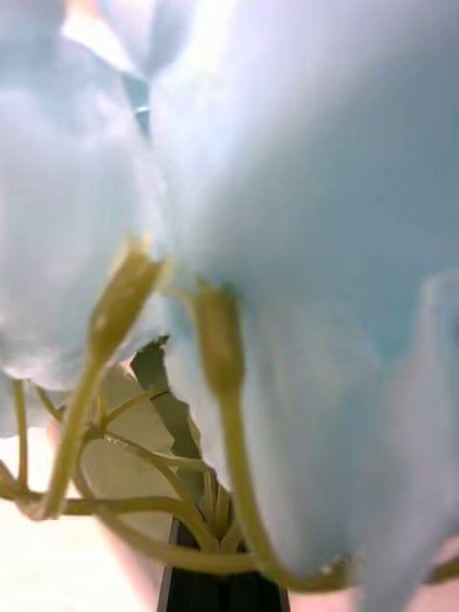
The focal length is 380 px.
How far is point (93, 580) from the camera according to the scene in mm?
205

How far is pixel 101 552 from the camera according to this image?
203 mm
